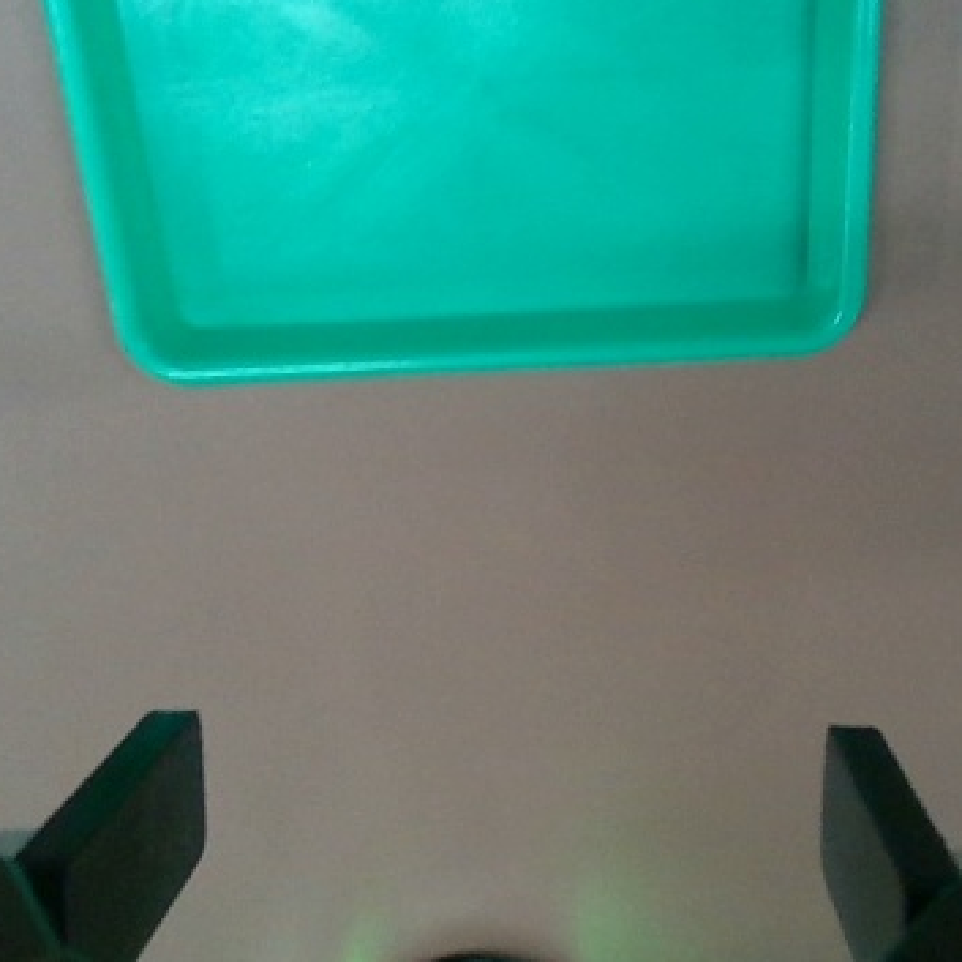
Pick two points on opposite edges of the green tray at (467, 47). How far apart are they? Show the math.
True size ≈ 33.5 cm
Edge pixels: (62, 75), (876, 34)
Apparent size = √((876 - 62)² + (75 - 34)²) = 815 px
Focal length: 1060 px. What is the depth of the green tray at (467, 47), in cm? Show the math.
Depth = focal length × true size / apparent size = 1060 × 33.5 / 815 = 43.6 cm
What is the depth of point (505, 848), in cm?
62.9
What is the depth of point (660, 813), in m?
0.622
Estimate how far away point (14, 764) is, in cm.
59.5
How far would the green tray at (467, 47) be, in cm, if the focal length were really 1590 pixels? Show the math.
Depth = focal length × true size / apparent size = 1590 × 33.5 / 815 = 65.4 cm
